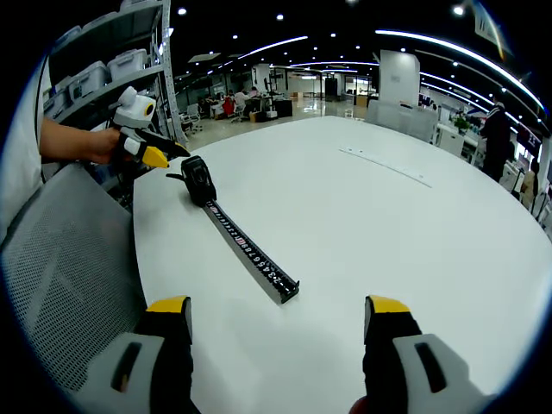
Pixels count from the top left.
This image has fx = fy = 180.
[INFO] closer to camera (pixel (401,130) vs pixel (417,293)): Pixel (417,293).
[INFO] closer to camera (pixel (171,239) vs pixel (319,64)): Pixel (171,239).
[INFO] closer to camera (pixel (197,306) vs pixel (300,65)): Pixel (197,306).
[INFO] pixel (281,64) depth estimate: 482.9 cm.
